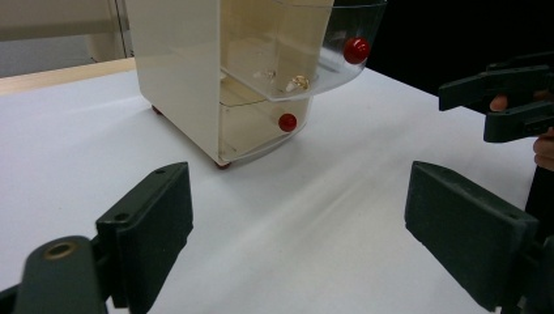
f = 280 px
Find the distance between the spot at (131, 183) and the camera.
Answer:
26.0 cm
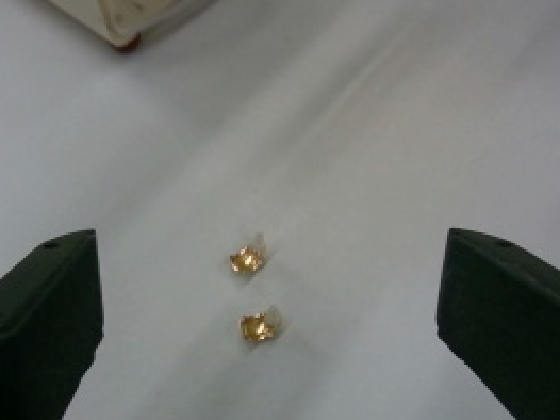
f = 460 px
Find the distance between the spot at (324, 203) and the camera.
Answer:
20.2 cm
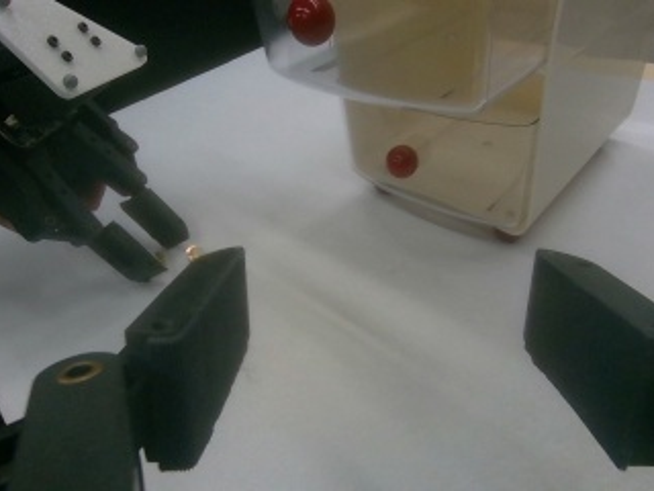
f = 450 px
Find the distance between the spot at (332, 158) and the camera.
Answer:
37.0 cm
